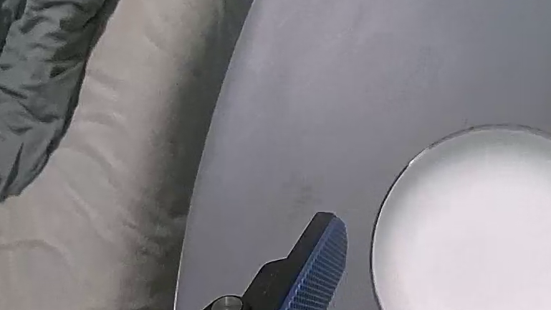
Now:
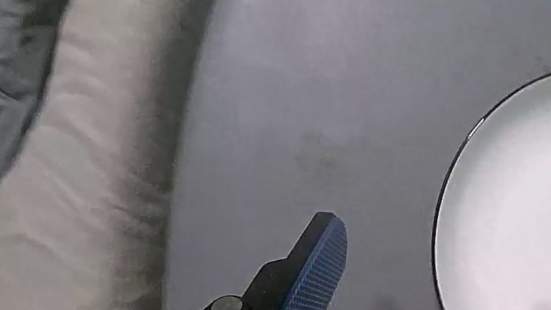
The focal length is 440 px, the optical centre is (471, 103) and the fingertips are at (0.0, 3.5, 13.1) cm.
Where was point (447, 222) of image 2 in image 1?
[379, 241]
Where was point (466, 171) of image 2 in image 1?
[395, 206]
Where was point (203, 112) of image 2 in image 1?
[214, 150]
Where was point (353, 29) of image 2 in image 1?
[328, 91]
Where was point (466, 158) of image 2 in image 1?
[395, 196]
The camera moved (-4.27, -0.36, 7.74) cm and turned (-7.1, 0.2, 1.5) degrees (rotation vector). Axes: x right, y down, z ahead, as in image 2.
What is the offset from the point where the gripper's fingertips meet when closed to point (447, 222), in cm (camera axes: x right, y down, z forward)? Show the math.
Same point in image 1: (379, 241)
Lens distortion: too large to triangulate
Estimated depth: about 18.6 cm
Right of the camera: about -1.0 cm
Down from the camera: about 5.2 cm
From the fingertips = (right, down, depth) - fingertips = (-1.0, 5.2, 18.6) - (0.0, 3.5, 13.1) = (-1.0, 1.7, 5.5) cm
Between the fingers? no
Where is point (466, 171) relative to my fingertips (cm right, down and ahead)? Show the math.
Same point in image 1: (395, 206)
Lens distortion: small
With the camera's turn undone = (395, 206) rotated by (7.1, -0.2, -1.5) degrees = (397, 152)
Disparity in x = 397 - 466 = -69 px
Pixels from centre = 397 - 471 = -74 px
Depth = (focal length * move right - pixels from centre * move ahead) / disparity = (440 * (-4.27) - (-74) * 7.74) / (-69) = (-1878.8 - (-572.76)) / (-69) = -1306.04 / (-69) = 18.9 cm
Right of the camera = (x - centre x) * depth / focal length = (466 - 471) * 18.9 / 440 = -0.2 cm
Down from the camera = (y - centre y) * depth / focal length = (171 - 103) * 18.9 / 440 = 2.9 cm
From the fingertips = (right, down, depth) - fingertips = (-0.2, 2.9, 18.9) - (0.0, 3.5, 13.1) = (-0.2, -0.6, 5.8) cm
Between the fingers? no
